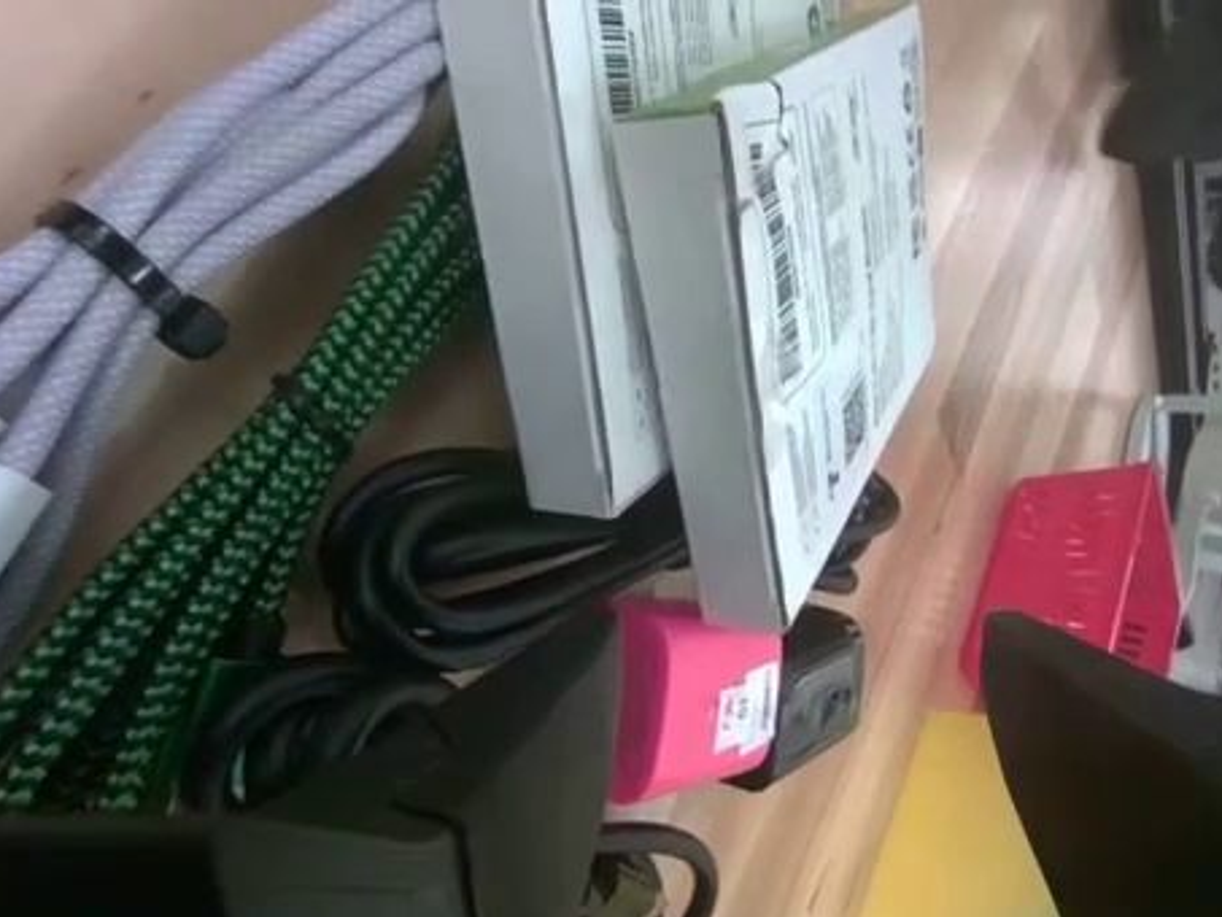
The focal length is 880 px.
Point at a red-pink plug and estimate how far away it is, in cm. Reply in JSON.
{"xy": [700, 713], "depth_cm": 15.4}
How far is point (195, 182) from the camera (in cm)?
9.7
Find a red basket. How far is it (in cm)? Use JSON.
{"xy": [1083, 554], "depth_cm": 34.4}
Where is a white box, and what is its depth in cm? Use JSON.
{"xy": [770, 163], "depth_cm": 12.1}
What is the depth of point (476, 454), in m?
0.133
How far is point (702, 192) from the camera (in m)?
0.112
